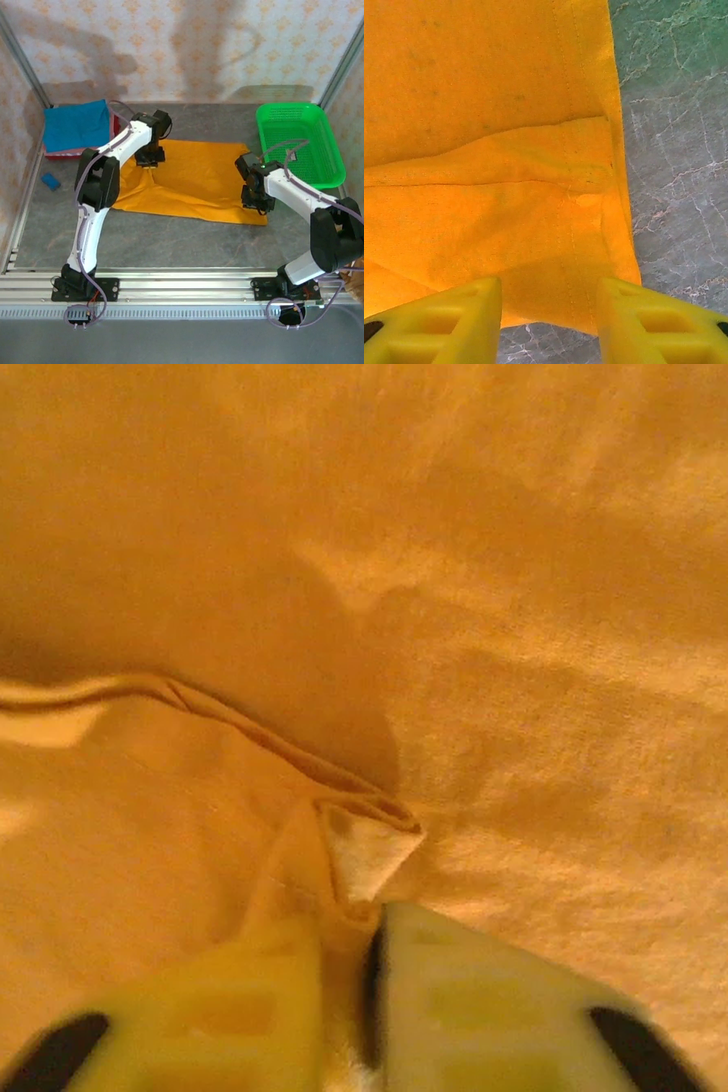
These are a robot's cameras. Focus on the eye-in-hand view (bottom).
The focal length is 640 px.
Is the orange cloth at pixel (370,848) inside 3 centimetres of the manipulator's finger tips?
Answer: yes
